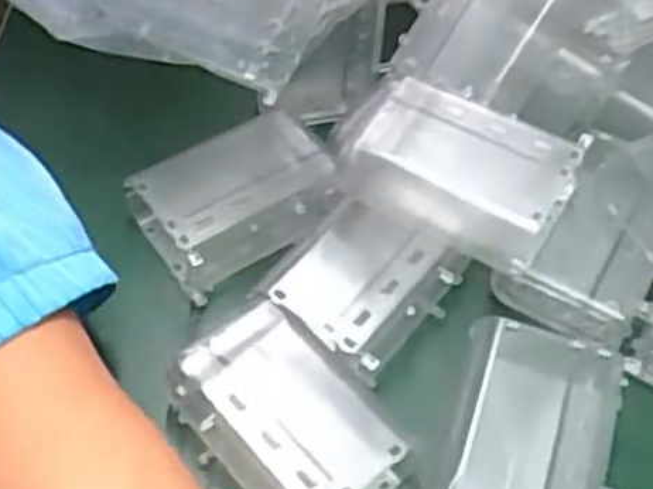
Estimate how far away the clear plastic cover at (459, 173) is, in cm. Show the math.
Edge pixels: (344, 123), (560, 212)
True span ≈ 6.5 cm
Span in the image = √((560 - 344)² + (212 - 123)²) = 234 px
Focal length ≈ 990 px
Depth = focal length × true span / span in the image = 990 × 6.5 / 234 = 27.5 cm
